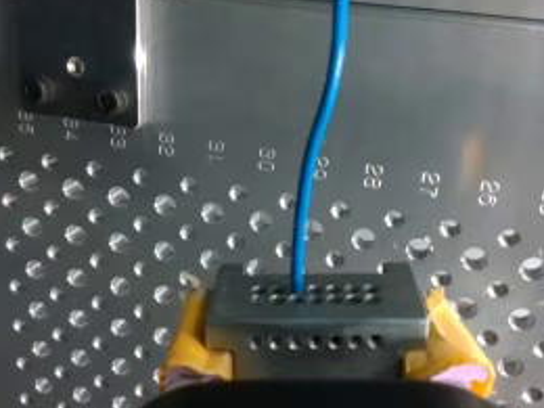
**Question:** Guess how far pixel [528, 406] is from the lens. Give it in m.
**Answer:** Approximately 0.233 metres

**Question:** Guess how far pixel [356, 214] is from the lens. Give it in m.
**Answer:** Approximately 0.229 metres

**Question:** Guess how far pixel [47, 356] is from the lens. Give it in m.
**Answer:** Approximately 0.294 metres

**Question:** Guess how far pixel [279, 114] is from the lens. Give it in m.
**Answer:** Approximately 0.226 metres

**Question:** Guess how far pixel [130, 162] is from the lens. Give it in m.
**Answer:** Approximately 0.250 metres

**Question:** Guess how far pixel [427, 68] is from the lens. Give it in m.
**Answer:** Approximately 0.207 metres

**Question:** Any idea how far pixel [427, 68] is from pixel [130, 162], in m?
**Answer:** Approximately 0.118 metres

